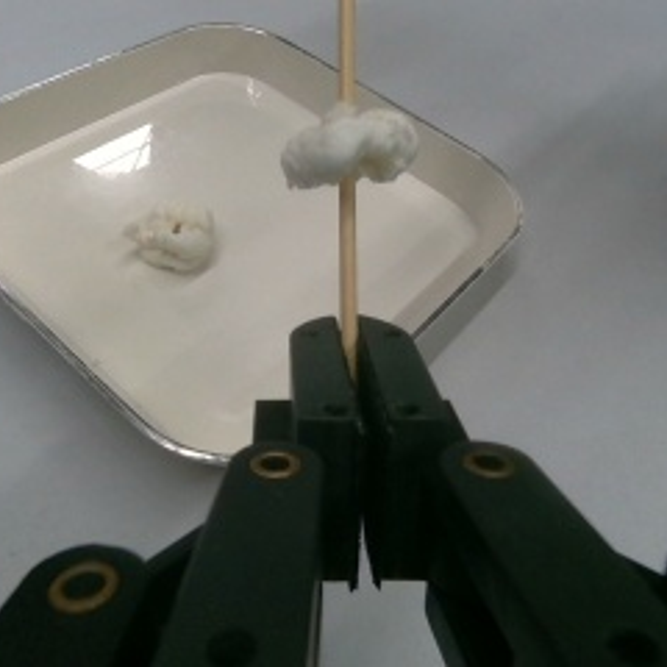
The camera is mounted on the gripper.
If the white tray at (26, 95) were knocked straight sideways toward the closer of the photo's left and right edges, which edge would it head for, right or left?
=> left
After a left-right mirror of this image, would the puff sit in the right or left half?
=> right
